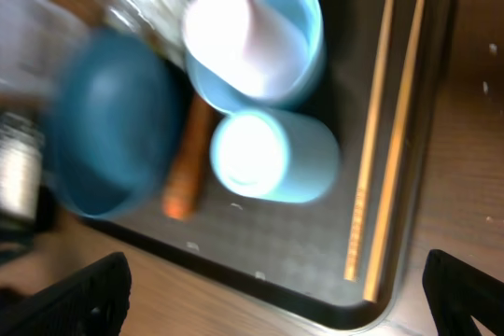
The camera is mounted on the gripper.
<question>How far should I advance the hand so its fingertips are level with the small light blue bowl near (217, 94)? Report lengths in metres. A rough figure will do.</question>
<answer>Around 0.19 metres to go.</answer>
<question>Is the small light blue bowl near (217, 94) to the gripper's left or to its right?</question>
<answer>Left.</answer>
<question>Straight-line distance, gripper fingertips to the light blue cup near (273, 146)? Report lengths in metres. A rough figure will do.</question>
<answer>Close to 0.10 metres.</answer>
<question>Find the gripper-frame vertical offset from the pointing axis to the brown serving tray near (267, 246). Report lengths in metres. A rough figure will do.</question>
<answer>Go 0.11 metres down.</answer>
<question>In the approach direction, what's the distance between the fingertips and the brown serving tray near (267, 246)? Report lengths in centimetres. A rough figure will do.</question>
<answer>Estimated 15 centimetres.</answer>
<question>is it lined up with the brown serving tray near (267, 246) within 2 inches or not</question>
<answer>no</answer>
